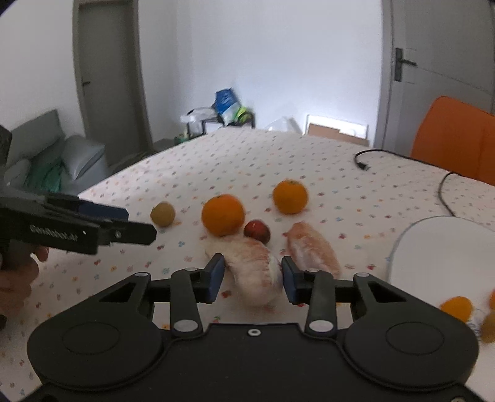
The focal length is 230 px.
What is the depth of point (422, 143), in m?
0.454
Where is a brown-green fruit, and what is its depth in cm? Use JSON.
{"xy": [162, 213], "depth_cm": 23.3}
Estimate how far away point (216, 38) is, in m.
1.661
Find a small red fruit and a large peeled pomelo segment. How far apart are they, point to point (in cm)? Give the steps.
Small red fruit: pixel (257, 231), depth ≈ 20.2 cm
Large peeled pomelo segment: pixel (254, 266), depth ≈ 12.6 cm
Offset in the image plane ≈ 1.1 cm
Depth offset = 20.2 - 12.6 = 7.6 cm
Straight-line distance = sqrt(offset in the image plane^2 + depth offset^2) = sqrt(1.1^2 + 7.6^2) = 7.7 cm
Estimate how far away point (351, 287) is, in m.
0.082
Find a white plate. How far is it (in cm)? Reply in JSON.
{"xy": [445, 250], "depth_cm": 16.0}
